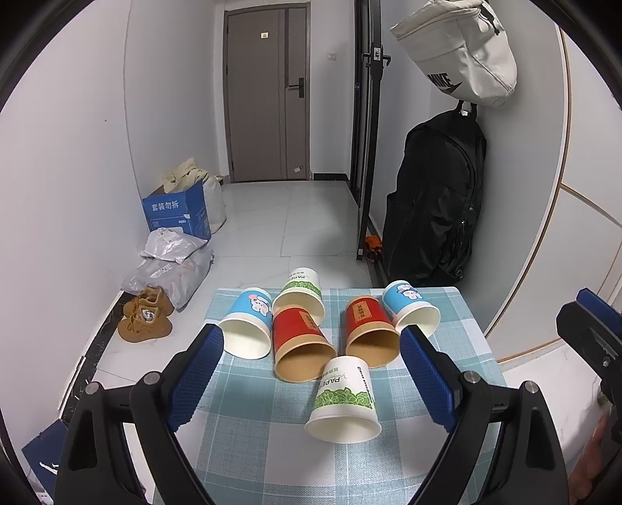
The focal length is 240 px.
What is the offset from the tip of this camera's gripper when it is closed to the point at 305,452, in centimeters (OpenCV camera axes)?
(-0.4, 15.9, 6.1)

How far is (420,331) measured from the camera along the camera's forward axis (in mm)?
98

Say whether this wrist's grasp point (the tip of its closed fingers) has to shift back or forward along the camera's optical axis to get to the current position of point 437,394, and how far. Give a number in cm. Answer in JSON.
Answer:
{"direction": "back", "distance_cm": 6.4}

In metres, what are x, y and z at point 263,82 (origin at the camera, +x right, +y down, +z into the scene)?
(-0.438, -1.735, 1.765)

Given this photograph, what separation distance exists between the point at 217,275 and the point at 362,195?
77.8 centimetres

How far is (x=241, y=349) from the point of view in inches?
11.50

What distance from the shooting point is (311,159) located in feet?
7.387

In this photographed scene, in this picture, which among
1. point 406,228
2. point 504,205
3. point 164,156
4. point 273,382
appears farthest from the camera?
point 164,156

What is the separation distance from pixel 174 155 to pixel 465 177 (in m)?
1.639

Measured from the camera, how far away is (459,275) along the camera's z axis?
45.8 cm

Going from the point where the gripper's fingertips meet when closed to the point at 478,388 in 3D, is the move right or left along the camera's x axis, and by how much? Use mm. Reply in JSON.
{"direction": "right", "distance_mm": 58}

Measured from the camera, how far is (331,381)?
0.215 metres

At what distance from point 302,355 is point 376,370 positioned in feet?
0.323

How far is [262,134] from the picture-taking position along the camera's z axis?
2.087m

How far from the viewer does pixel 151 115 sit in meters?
0.934

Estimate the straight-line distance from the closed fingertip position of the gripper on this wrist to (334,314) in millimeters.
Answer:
238

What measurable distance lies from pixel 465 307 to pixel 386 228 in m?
0.374

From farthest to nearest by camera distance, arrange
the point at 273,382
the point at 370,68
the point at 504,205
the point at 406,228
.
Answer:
the point at 370,68 → the point at 406,228 → the point at 504,205 → the point at 273,382

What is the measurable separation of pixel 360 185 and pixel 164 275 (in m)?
1.616

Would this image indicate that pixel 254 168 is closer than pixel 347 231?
No

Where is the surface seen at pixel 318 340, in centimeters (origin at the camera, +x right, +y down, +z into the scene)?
(1.0, 8.0, 24.6)

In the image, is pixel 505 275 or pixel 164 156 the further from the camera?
pixel 164 156

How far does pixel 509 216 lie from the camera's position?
340 mm

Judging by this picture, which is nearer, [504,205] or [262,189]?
[504,205]

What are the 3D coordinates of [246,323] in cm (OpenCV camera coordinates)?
(-7.5, 7.0, 27.4)

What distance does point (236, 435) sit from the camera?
0.663ft

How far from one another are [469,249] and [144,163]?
1.462 metres
